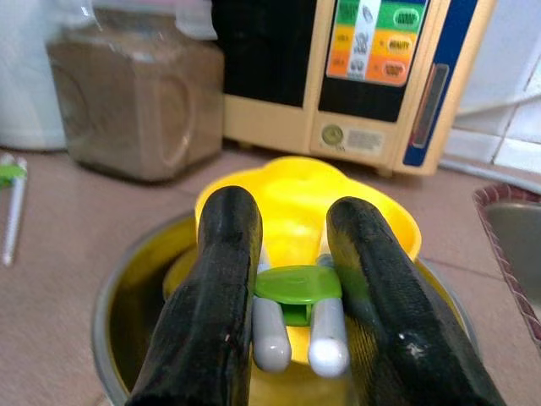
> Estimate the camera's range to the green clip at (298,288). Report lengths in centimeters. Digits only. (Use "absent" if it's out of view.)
8.4
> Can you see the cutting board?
No
